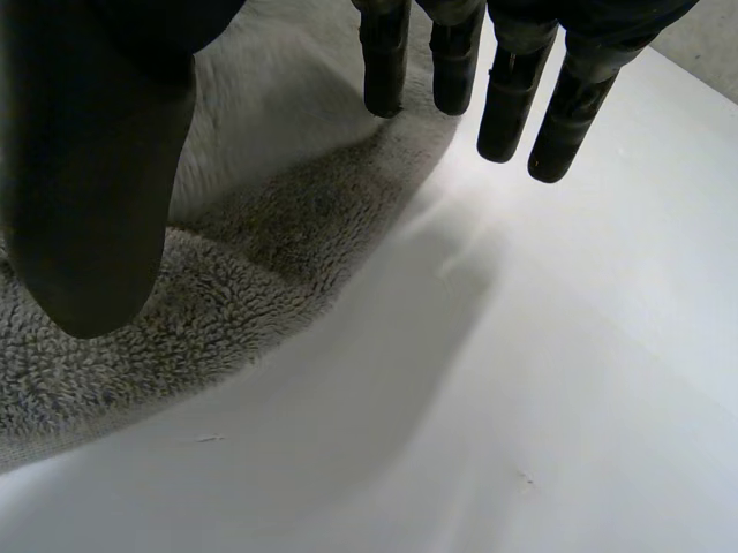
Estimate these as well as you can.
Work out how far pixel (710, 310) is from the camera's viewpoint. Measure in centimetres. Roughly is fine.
26cm

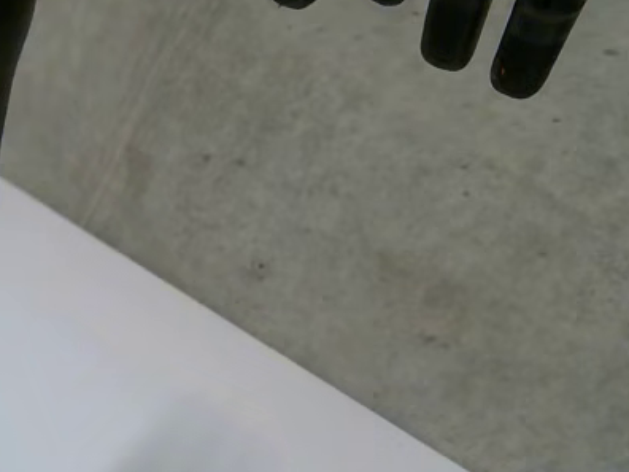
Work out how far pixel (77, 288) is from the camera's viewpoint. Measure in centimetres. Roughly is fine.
61cm

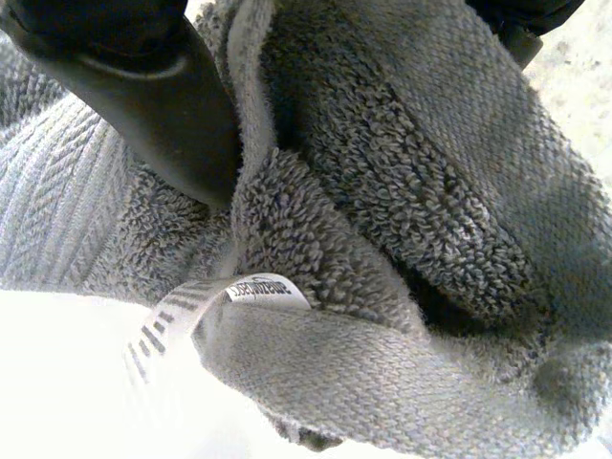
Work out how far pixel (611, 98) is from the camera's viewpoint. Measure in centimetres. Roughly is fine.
48cm

